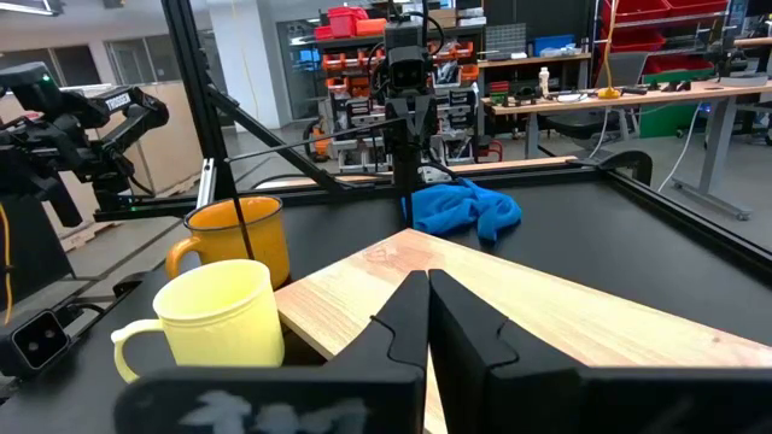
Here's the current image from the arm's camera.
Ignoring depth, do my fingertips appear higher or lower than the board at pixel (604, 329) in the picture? higher
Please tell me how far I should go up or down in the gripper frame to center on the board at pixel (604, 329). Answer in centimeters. 11.5 cm down
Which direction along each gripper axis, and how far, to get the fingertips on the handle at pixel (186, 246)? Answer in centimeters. 22.1 cm to the left, then 11.5 cm down, then 27.3 cm forward
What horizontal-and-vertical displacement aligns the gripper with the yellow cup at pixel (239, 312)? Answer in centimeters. 11.5 cm to the left, then 10.3 cm down
